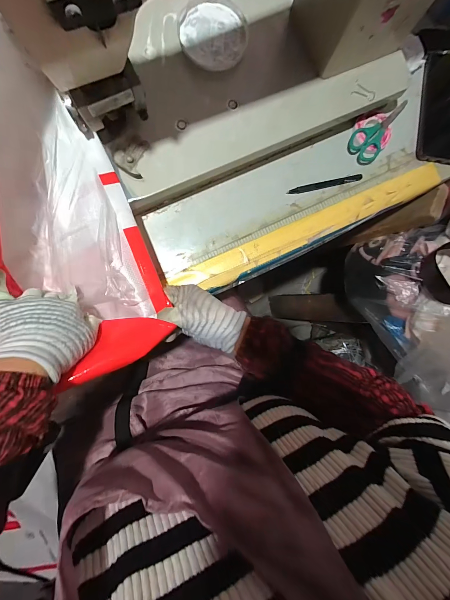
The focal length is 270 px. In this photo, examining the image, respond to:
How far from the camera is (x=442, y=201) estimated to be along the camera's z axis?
0.48 meters

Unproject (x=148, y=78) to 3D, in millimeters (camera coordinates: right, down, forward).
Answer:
(-99, -288, 353)

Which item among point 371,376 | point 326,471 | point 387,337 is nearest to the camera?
point 326,471

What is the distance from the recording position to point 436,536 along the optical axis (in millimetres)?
167

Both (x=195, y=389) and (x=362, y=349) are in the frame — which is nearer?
(x=195, y=389)

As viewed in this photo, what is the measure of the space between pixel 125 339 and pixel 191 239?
0.18 metres

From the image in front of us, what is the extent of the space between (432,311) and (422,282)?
0.191 feet

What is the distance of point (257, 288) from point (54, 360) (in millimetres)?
933

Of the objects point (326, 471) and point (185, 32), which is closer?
point (326, 471)

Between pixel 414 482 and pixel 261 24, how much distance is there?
21.40 inches

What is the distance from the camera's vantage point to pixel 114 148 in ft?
1.16

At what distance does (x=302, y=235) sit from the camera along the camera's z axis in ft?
1.42

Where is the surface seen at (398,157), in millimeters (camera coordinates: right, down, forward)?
(291, -240, 447)

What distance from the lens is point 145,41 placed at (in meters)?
0.35

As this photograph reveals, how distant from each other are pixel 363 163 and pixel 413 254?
0.21 metres

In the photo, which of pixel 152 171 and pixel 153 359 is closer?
pixel 152 171

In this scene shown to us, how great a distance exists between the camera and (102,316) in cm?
38.5

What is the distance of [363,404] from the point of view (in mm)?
300

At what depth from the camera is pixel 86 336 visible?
1.031 feet

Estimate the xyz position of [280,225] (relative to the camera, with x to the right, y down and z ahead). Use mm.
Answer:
(88, -120, 431)

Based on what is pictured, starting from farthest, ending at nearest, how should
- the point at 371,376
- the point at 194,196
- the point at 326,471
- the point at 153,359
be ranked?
the point at 153,359 > the point at 194,196 > the point at 371,376 > the point at 326,471

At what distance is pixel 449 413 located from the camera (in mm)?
523

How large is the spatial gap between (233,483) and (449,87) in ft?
2.43
